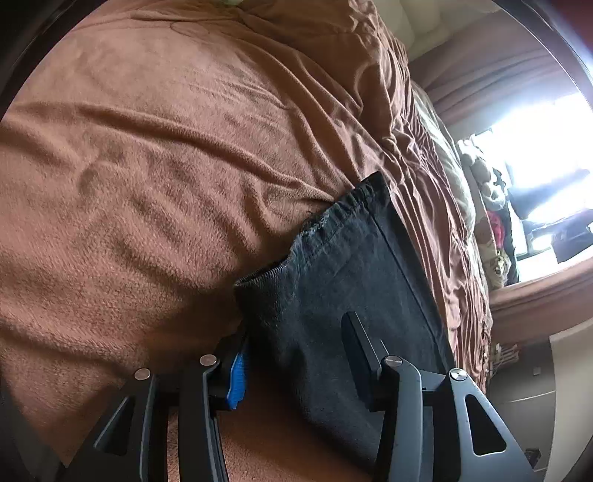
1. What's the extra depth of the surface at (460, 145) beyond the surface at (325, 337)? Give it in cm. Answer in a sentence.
It's 95.0 cm deeper.
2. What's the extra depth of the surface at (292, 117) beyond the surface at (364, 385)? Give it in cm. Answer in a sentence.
It's 12.3 cm deeper.
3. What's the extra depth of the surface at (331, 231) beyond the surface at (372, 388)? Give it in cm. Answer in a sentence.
It's 10.5 cm deeper.
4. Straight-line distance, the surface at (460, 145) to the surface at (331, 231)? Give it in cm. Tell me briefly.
157.4 cm
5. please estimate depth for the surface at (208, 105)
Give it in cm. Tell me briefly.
Around 13.6 cm.
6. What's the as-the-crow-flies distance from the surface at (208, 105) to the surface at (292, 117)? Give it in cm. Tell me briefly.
Roughly 9.3 cm in a straight line.
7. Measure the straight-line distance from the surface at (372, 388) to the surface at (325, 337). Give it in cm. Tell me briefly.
Best guess: 7.5 cm.
